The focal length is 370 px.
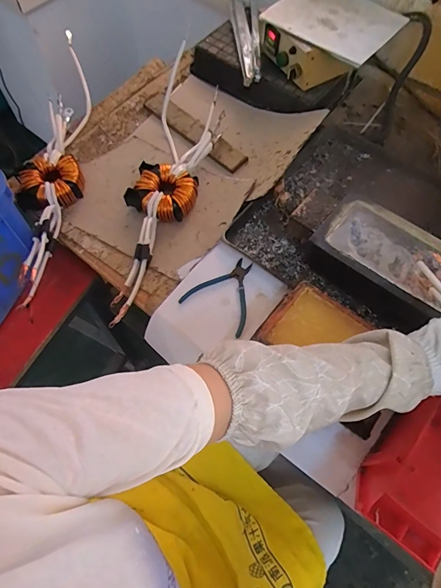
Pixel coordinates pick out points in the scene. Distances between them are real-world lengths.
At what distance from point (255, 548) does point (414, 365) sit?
37.3 cm

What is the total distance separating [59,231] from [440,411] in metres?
0.721

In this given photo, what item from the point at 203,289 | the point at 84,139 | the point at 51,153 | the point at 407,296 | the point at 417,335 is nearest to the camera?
the point at 417,335

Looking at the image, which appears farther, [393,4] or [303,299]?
[393,4]

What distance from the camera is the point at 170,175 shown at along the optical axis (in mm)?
765

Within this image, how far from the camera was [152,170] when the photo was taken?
769mm

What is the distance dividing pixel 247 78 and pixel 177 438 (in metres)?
0.855

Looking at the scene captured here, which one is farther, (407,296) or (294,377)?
(407,296)

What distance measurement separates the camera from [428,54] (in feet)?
2.778

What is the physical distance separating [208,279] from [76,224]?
1.032 feet

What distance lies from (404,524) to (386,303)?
1.096 feet

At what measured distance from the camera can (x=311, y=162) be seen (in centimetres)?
81.3

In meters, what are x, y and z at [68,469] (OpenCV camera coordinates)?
(-0.089, 0.102, 0.212)

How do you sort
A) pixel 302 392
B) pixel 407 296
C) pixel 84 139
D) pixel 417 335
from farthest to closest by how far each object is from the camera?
pixel 84 139 → pixel 407 296 → pixel 417 335 → pixel 302 392

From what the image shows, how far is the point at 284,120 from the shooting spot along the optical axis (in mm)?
855

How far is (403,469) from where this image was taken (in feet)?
1.463

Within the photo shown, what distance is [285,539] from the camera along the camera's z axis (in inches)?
21.78

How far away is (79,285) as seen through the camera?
0.754 meters

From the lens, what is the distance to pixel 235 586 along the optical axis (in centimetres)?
47.6

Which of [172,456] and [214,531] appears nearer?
[172,456]

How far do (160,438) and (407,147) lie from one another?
2.860 feet

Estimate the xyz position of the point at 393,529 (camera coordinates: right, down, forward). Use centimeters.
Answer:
(21.0, 28.6, 44.5)

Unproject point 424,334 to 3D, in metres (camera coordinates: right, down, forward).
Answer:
(0.231, 0.046, 0.422)
